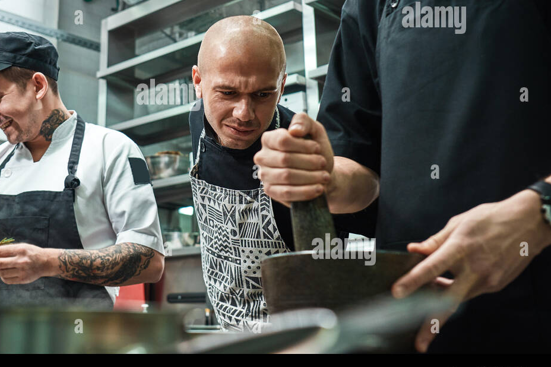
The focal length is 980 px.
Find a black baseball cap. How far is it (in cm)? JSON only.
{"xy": [16, 54], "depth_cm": 237.6}
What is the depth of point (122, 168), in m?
2.268
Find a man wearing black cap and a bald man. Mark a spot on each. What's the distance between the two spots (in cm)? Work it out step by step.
Man wearing black cap: at (52, 192), depth ~ 227.5 cm
Bald man: at (231, 164), depth ~ 201.7 cm
Gap across the image ~ 40.6 cm
Depth gap = 227.5 - 201.7 = 25.8 cm
Distance = sqrt(gap across the image**2 + depth gap**2) = sqrt(40.6**2 + 25.8**2) = 48.1 cm
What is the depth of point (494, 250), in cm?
127.1
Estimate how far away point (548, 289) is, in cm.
138.0
